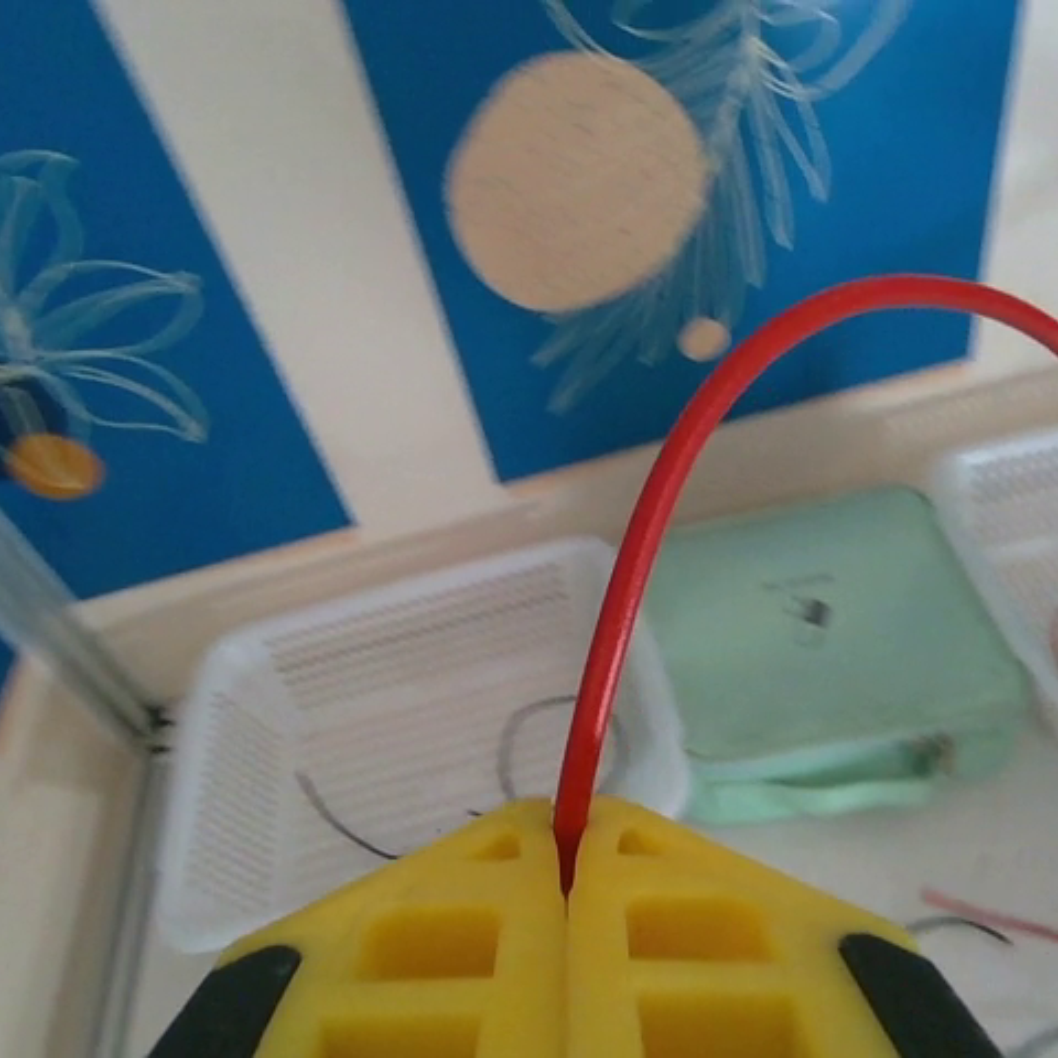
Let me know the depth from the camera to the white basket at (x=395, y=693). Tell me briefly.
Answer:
Somewhere near 74.0 centimetres.
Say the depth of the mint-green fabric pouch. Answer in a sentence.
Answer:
The depth is 59.0 centimetres.
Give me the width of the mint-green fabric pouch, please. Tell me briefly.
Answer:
About 21.8 centimetres.
